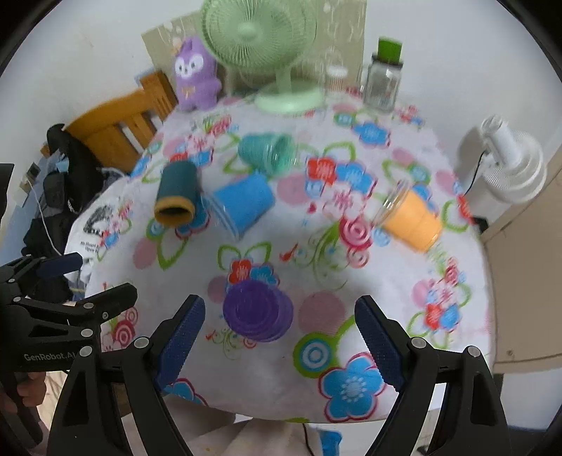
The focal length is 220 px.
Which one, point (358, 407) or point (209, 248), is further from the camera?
point (209, 248)

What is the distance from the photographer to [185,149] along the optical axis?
418 mm

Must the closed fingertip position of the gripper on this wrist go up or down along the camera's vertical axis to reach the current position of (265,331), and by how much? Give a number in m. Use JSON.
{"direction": "down", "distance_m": 0.044}

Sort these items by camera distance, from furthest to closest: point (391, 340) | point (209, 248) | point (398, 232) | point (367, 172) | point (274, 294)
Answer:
point (367, 172) > point (209, 248) > point (398, 232) > point (274, 294) > point (391, 340)

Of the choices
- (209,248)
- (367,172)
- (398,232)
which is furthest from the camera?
(367,172)

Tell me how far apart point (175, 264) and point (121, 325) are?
0.488ft

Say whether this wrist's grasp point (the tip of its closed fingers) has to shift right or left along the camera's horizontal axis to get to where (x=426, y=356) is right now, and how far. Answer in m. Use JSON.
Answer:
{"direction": "right", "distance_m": 0.053}

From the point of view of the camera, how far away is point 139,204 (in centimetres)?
36.6

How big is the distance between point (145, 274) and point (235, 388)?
22.2cm

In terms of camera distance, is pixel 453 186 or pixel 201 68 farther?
pixel 201 68

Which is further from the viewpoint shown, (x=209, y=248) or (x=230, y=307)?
(x=209, y=248)

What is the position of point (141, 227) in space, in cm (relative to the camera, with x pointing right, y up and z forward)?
(-25.4, 2.4, 34.0)

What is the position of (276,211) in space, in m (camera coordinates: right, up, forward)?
(-0.004, 0.043, 0.320)

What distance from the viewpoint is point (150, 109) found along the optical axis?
55.6 cm

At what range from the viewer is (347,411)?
0.191 meters

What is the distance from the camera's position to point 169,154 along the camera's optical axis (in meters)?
0.421

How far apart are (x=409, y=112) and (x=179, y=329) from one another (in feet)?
2.060

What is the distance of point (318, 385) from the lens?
21.2cm

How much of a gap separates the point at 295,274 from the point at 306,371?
125 mm

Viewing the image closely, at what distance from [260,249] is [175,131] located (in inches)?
16.28

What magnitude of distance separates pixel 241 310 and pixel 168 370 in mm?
123

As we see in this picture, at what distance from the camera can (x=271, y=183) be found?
0.344m

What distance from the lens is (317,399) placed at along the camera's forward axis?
204 mm

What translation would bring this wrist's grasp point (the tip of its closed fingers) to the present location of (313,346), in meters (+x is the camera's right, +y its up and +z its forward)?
(0.039, -0.091, 0.105)

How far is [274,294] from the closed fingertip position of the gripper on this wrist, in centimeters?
6.0

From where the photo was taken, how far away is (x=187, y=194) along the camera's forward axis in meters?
0.302

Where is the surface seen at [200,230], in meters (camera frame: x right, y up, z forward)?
(-0.122, 0.015, 0.321)
